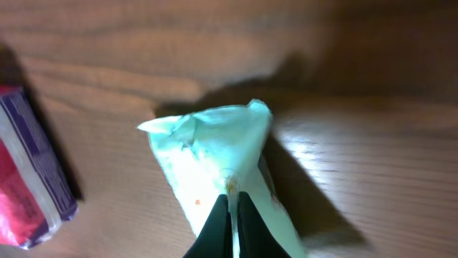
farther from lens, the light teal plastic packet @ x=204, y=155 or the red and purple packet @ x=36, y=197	The red and purple packet.
